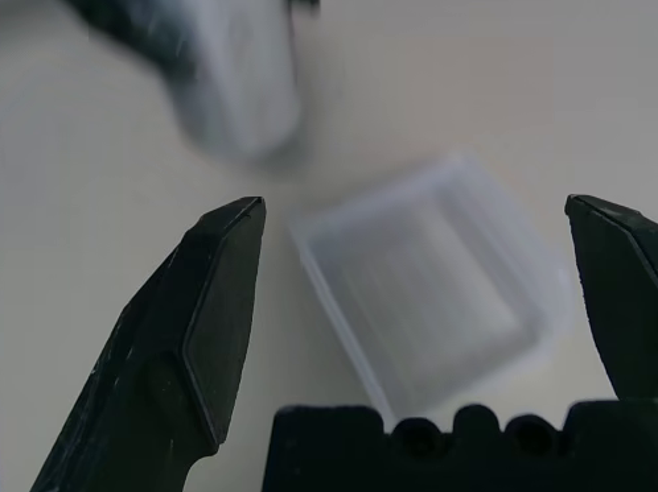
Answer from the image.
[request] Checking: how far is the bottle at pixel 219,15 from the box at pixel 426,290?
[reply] ~16.6 cm
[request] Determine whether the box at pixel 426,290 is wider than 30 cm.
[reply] No.
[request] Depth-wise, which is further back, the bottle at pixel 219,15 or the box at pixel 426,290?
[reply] the box
